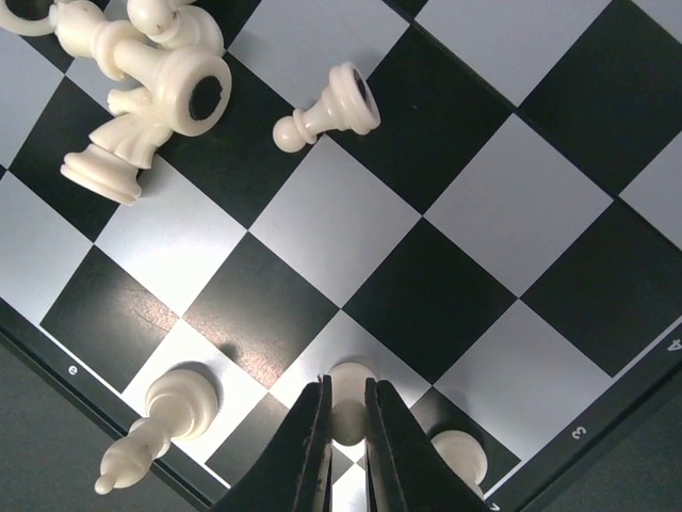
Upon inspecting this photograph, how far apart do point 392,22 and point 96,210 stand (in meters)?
0.090

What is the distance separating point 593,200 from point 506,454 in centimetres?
6.9

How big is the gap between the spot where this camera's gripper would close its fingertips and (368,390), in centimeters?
1.4

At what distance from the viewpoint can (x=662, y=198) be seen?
0.314 ft

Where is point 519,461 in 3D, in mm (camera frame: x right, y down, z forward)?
(49, 54, 110)

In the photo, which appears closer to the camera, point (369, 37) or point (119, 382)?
point (369, 37)

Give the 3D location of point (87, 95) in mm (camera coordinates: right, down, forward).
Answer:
(-65, -42, 108)

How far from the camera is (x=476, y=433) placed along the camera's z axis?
110mm

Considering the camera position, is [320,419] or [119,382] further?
[119,382]

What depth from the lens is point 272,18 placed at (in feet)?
0.326

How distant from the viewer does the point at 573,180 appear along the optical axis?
3.83 inches

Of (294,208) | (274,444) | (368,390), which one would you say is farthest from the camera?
(294,208)

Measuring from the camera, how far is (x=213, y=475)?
0.121 metres

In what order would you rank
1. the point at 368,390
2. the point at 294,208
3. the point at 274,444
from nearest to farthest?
the point at 274,444 → the point at 368,390 → the point at 294,208

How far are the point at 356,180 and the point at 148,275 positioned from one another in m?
0.062

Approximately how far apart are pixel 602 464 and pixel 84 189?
0.168 meters

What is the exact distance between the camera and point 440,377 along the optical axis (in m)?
0.109

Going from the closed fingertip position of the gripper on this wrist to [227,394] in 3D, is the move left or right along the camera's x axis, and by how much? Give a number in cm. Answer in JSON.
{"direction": "left", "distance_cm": 3.3}

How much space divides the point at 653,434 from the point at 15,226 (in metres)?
0.192

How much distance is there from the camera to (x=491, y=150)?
0.098 metres

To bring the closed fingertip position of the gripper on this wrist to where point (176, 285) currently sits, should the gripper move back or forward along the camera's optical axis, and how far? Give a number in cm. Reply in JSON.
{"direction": "forward", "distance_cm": 1.7}

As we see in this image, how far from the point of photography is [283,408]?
115mm

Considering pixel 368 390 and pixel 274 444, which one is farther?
pixel 368 390

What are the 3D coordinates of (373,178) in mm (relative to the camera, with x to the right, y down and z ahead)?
(9, -19, 102)

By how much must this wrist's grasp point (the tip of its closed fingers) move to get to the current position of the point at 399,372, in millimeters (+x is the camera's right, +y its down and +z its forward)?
(14, -3, 14)

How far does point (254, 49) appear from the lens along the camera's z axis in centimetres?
10.1

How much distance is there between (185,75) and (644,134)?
102 millimetres
